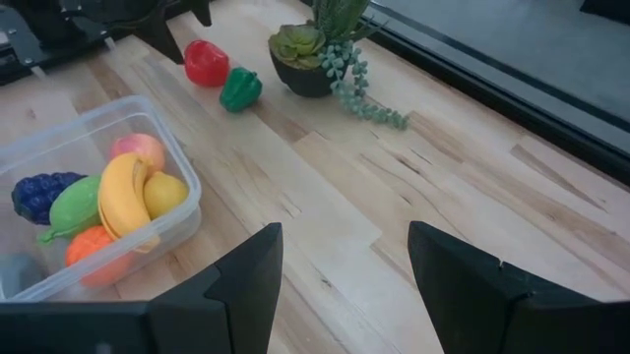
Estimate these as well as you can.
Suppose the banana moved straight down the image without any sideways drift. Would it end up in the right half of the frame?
no
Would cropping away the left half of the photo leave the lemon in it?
no
